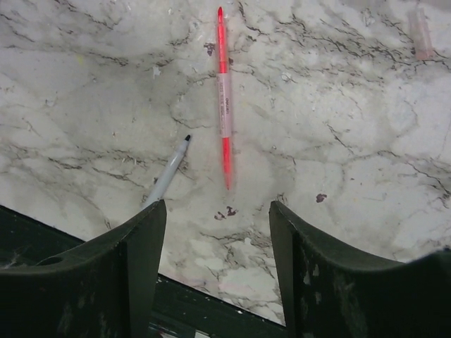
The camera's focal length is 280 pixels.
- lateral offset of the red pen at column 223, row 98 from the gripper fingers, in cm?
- Right 0.3 centimeters
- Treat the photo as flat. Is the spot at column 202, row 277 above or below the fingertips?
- Below
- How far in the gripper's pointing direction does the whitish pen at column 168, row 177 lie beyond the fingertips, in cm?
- Around 6.7 centimeters
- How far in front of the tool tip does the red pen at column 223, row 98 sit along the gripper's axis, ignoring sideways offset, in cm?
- Around 10.0 centimeters
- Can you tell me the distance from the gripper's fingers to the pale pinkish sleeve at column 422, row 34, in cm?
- Around 19.4 centimeters
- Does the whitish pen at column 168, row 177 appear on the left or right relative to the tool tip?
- Left
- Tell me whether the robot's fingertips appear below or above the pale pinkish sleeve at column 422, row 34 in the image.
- Below
